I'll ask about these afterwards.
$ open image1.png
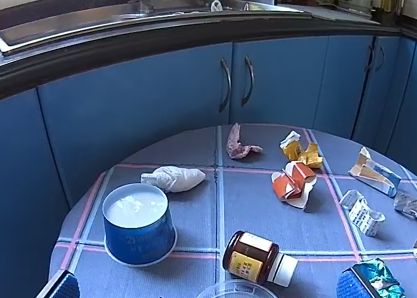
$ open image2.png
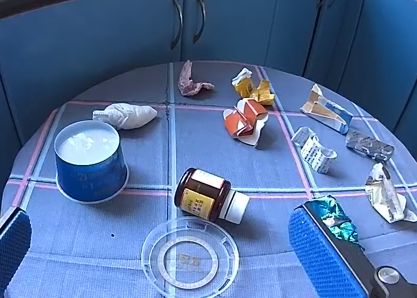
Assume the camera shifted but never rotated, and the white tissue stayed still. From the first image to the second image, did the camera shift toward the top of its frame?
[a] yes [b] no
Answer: b
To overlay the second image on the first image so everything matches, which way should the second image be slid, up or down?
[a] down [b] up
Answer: a
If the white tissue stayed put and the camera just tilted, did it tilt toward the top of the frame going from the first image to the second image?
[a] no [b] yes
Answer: a
